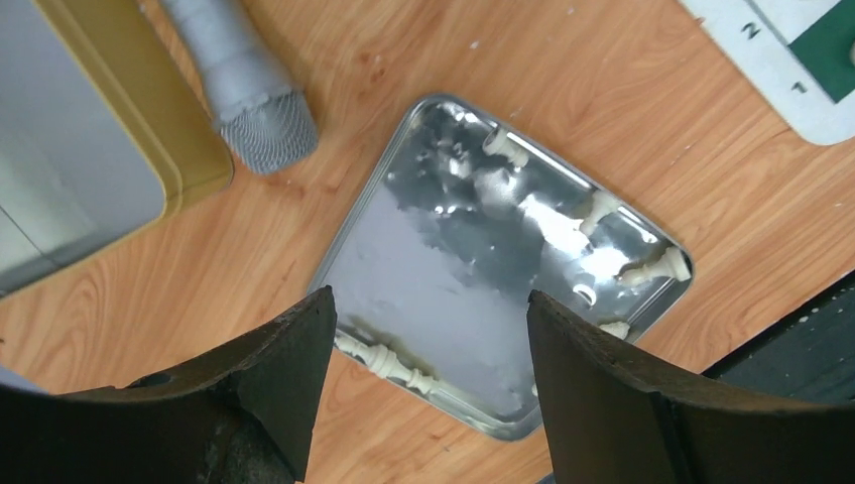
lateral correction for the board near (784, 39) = right
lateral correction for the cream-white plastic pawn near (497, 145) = right
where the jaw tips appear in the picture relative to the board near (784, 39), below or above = below
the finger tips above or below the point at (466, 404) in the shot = above
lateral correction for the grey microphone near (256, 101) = left
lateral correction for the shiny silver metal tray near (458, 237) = right
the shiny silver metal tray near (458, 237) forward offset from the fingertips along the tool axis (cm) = 9
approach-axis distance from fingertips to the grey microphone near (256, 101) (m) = 0.10
